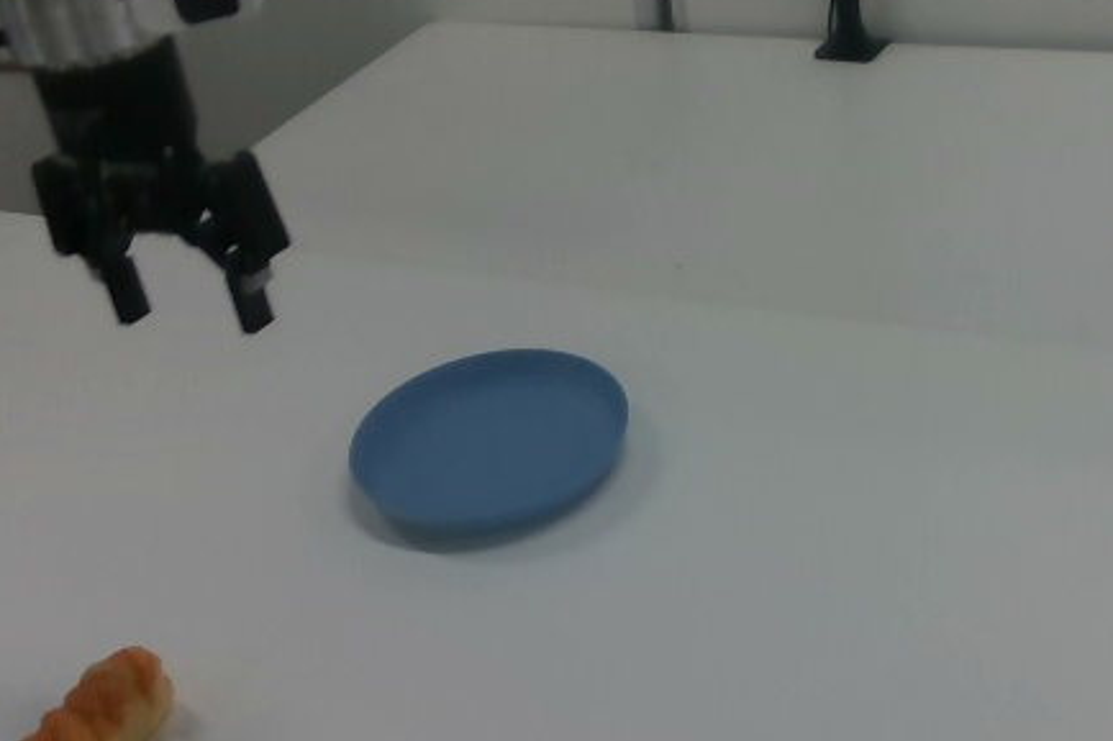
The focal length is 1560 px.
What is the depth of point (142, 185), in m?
0.847
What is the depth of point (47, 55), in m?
0.788
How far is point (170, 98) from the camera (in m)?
0.826
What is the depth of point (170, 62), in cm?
82.6
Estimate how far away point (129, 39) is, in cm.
79.4
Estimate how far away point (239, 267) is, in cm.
85.4
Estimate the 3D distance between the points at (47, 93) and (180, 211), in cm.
9.0
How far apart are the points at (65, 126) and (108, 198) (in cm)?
5.1
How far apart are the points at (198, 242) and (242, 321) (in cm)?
5.2
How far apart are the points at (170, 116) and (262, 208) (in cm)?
6.7
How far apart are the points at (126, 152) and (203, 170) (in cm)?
4.0
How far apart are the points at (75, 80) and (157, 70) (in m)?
0.041
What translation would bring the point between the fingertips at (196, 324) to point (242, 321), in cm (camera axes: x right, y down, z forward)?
3.7, 0.0, -3.3
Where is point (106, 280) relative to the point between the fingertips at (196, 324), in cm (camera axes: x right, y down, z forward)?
-5.1, -2.5, -0.3
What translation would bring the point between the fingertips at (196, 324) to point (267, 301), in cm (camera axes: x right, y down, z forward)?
4.9, -1.2, -2.8
